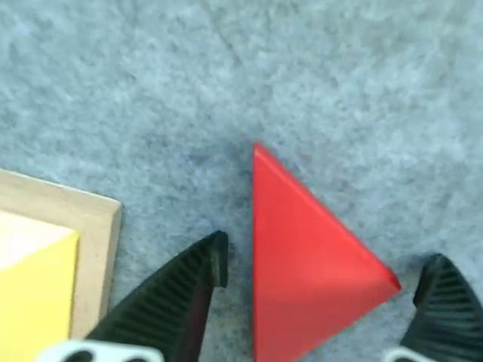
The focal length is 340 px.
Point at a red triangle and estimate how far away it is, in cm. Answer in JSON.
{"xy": [318, 279], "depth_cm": 10.5}
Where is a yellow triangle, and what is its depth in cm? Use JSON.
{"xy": [38, 284], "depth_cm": 11.4}
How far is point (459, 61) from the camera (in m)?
0.088
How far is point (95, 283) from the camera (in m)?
0.114
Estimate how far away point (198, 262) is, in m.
0.103
